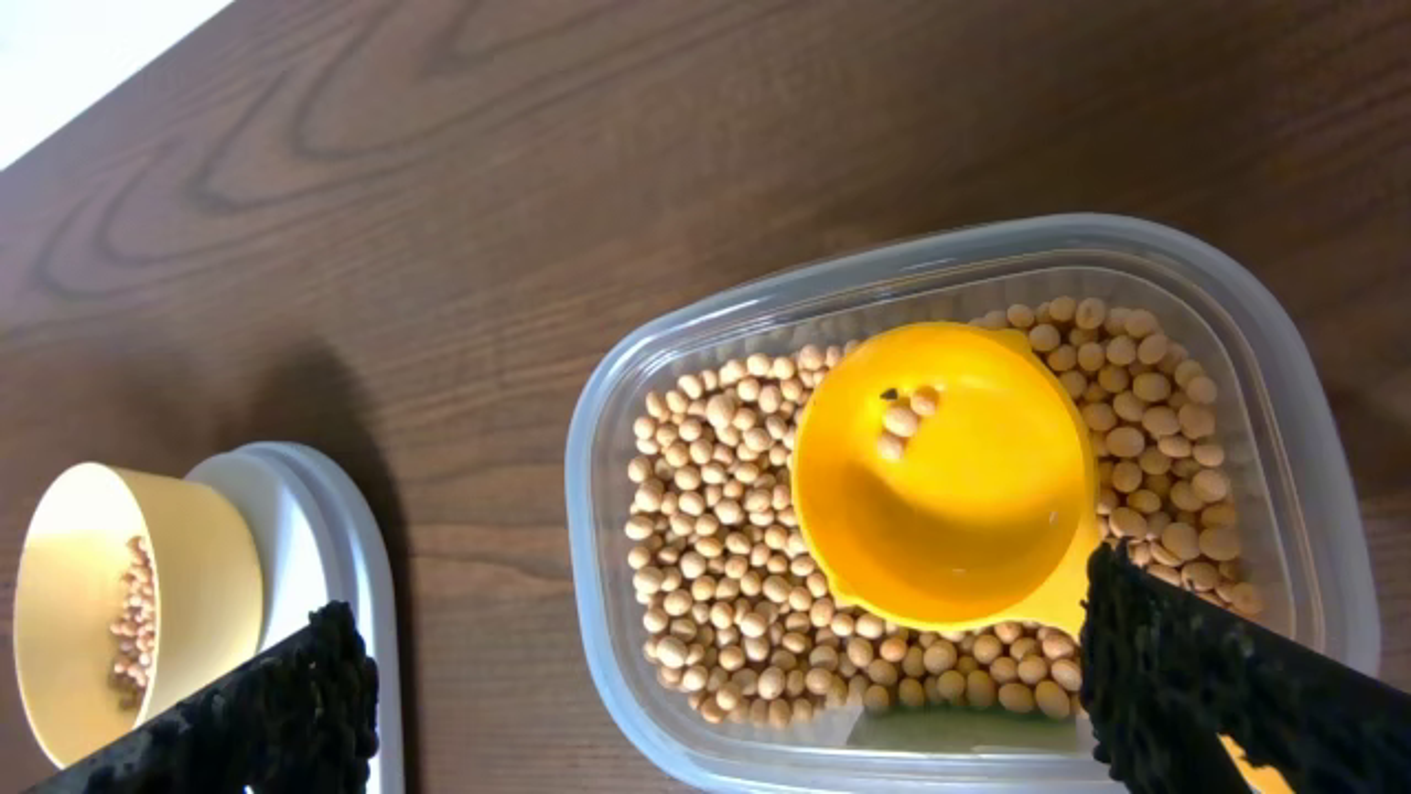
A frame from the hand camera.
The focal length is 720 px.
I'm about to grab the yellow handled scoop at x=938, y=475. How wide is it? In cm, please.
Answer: My estimate is 6.5 cm.
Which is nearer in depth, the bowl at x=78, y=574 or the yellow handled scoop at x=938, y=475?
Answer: The yellow handled scoop is the nearer one.
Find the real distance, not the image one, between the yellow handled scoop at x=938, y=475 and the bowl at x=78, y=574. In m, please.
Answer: Straight line: 0.365 m.
